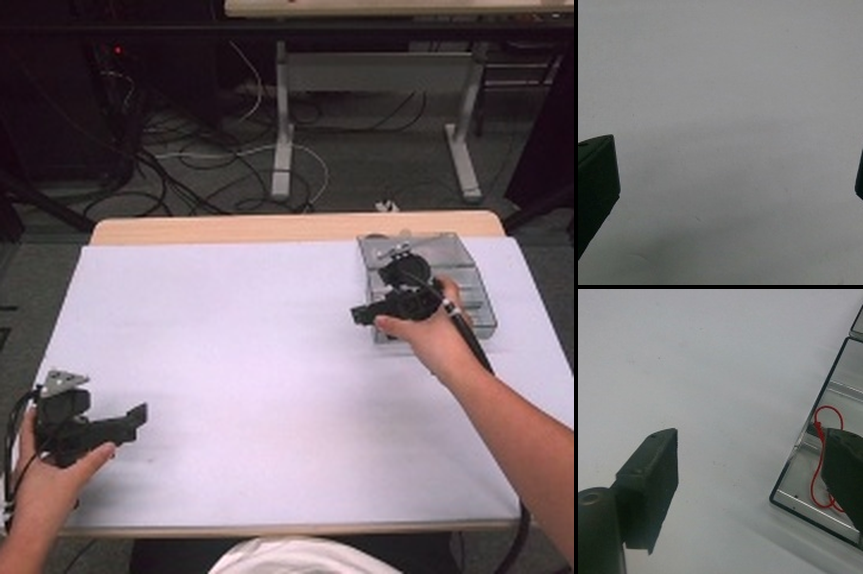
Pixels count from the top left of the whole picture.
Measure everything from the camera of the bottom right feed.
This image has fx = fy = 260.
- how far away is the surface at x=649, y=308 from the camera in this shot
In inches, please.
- Close to 10.7 inches.
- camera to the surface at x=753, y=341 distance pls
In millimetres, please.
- Approximately 234 millimetres.
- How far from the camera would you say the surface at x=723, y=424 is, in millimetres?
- I'd say 207 millimetres.
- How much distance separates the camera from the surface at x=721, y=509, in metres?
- 0.183 metres from the camera.
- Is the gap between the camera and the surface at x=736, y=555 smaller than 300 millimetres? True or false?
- true
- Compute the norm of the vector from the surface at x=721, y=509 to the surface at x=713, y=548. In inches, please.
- 1.0 inches
